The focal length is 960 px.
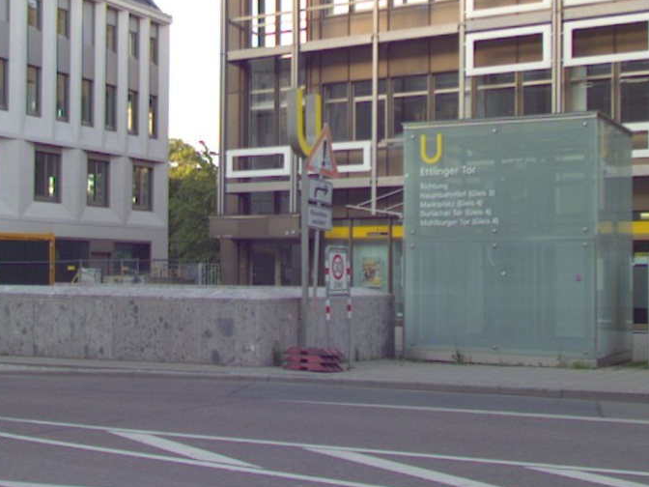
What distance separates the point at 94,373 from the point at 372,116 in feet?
69.8

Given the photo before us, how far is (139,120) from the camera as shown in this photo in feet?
137

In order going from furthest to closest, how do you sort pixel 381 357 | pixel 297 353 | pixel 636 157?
pixel 636 157, pixel 381 357, pixel 297 353

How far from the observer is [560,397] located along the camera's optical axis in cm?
1219

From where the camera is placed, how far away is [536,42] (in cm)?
2678

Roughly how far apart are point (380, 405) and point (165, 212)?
33093 mm

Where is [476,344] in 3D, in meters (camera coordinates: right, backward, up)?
(2.59, -17.02, -1.70)

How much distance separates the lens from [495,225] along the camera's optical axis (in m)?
17.0

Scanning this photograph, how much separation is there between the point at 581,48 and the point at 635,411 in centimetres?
1681

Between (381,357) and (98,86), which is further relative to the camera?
(98,86)

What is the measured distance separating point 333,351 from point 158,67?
29725 mm

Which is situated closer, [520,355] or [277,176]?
[520,355]

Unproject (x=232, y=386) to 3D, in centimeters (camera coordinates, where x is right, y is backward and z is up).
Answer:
(-123, -1253, -182)

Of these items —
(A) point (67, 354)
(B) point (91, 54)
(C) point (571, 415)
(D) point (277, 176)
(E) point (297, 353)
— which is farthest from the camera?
(B) point (91, 54)

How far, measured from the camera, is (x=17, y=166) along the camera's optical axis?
35.2m

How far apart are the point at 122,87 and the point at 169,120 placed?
136 inches

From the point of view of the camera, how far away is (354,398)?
11484 millimetres

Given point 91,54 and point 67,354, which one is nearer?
point 67,354

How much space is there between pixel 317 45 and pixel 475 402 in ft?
60.8

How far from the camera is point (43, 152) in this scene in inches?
1443

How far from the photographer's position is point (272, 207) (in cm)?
3330

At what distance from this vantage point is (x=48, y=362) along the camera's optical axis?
15.8 meters

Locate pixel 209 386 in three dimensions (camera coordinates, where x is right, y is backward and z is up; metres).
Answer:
(-1.52, -12.48, -1.81)
